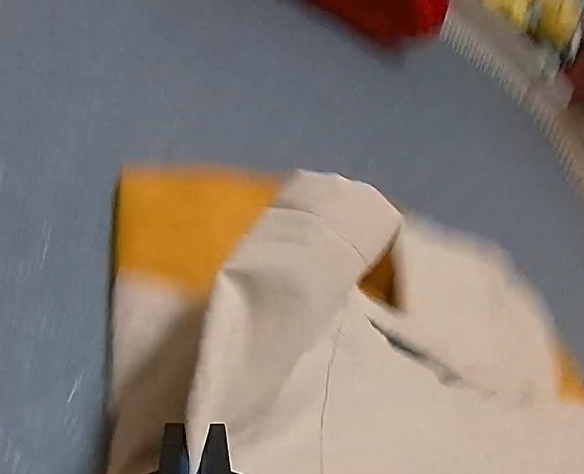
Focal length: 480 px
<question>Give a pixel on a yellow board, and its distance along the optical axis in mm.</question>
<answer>191,223, 260 millimeters</answer>
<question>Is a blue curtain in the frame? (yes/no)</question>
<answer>no</answer>
